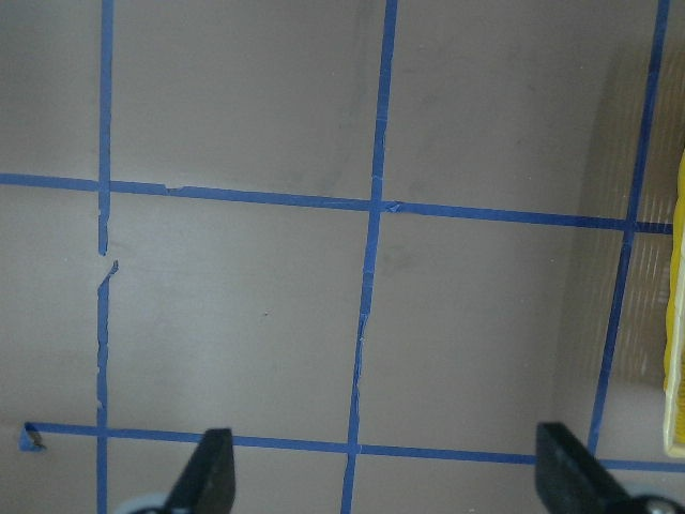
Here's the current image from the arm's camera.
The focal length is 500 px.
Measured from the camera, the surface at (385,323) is 19 in away.
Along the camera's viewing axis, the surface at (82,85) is 17 in out.
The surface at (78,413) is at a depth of 19 in.
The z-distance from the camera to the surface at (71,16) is 17 in.
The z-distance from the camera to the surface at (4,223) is 18 in.
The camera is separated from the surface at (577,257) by 18 in.
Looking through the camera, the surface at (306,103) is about 17 in away.
